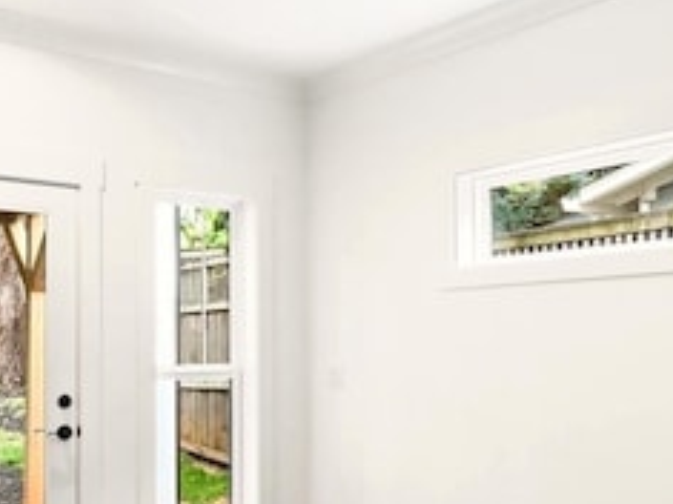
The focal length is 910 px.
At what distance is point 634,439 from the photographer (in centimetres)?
347

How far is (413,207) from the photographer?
4.58 meters

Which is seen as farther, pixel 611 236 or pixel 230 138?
pixel 230 138

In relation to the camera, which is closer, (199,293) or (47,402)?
(47,402)

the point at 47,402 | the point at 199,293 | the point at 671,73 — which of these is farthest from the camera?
the point at 199,293

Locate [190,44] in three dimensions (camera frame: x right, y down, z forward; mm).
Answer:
(-713, -994, 4621)

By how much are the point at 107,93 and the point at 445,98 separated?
1632 mm

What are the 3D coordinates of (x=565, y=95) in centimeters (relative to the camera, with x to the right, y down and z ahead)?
(96, -63, 390)

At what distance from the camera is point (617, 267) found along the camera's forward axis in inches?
142

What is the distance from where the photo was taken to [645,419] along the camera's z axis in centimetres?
344

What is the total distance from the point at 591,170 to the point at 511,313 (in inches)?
27.2

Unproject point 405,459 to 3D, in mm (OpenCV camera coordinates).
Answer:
(348, 1052, 4482)

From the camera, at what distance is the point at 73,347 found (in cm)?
425

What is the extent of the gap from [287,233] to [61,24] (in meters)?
1.59

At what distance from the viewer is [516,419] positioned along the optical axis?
394 cm

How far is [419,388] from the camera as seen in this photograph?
14.6 feet

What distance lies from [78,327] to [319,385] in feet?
4.72

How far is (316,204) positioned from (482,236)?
1.23 meters

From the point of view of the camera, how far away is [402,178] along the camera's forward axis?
4.65 metres

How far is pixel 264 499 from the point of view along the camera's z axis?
4.88 m

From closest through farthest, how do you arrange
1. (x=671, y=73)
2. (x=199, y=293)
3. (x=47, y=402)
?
(x=671, y=73)
(x=47, y=402)
(x=199, y=293)

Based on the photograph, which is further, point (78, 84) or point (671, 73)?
point (78, 84)

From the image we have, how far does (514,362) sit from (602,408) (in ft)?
1.64
